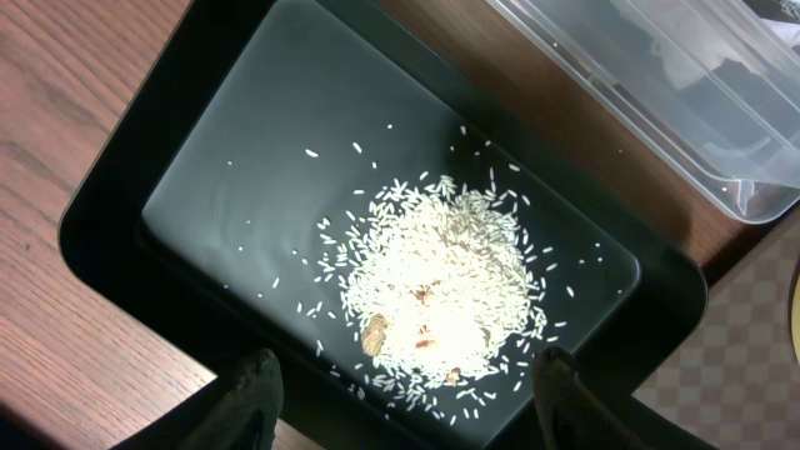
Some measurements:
remaining TCP advance to the black tray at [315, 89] in centimeters? Just the number. 15.1
How far left/right must the TCP travel to sit in line with the black tray in centimeters? 4.5 left
In the wrist image, what vertical offset does the black tray have from the end effector's pointing axis in centimeters? 4.3 up
